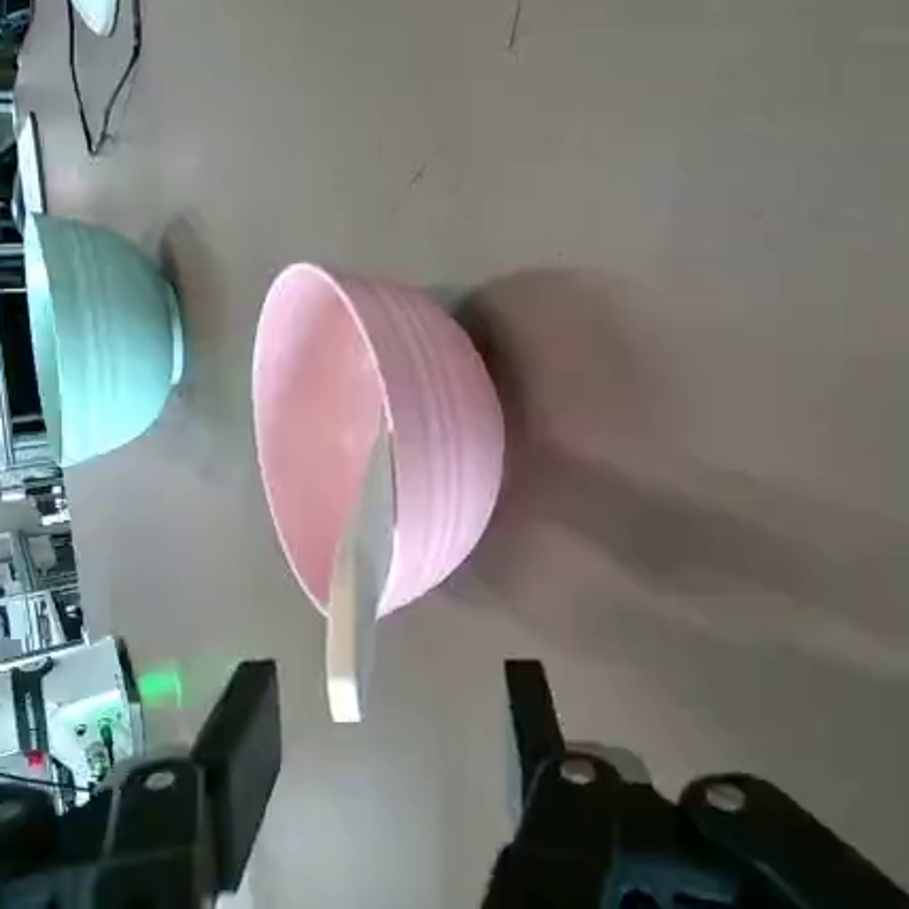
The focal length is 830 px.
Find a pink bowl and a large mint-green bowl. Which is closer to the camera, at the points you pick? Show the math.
Pink bowl: pixel (347, 372), depth ≈ 31.5 cm
Large mint-green bowl: pixel (107, 336), depth ≈ 57.5 cm
Compare the depths: 31.5 < 57.5
Answer: pink bowl
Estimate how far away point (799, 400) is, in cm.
17.6
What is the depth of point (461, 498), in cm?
23.9
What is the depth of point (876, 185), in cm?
15.6
